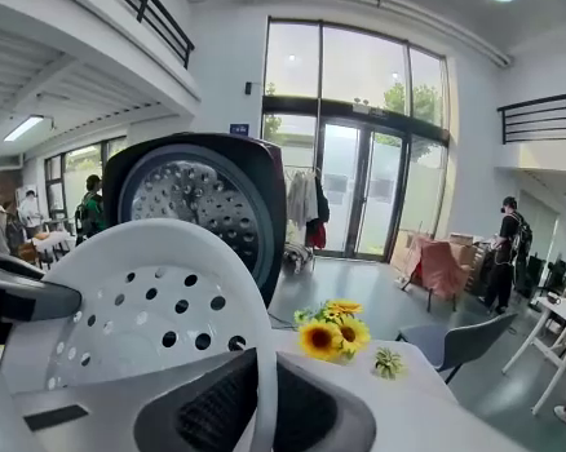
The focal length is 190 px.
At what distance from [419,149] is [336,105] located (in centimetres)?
167.7

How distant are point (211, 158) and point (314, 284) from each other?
244.5cm

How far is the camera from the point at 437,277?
76.45 inches

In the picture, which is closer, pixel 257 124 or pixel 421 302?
pixel 421 302

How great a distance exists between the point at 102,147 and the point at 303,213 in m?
4.282

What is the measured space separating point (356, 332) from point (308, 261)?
2.763 meters

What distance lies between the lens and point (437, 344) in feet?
2.911

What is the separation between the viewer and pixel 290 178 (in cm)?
310.1

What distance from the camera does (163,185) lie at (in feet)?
0.736

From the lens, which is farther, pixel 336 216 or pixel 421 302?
pixel 336 216

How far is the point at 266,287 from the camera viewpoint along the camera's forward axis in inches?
9.70

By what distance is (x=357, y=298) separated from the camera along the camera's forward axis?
2198mm

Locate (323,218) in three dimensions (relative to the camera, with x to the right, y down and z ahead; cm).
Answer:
(60.4, -11.2, 291.9)

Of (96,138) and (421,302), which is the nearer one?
(421,302)

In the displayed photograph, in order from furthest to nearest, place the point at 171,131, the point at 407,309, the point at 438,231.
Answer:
the point at 438,231
the point at 171,131
the point at 407,309

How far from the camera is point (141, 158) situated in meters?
0.207

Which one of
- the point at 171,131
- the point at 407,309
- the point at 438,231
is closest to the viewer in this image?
the point at 407,309

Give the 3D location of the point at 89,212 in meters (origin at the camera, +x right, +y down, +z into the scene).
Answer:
(-2.288, -0.260, 1.729)

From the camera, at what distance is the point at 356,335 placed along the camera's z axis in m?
0.365

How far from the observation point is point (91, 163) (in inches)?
122.48

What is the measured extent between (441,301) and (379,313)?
1137 millimetres

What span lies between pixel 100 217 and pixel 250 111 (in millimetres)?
2555

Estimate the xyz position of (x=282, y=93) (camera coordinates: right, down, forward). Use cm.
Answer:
(2.6, -220.5, 302.9)
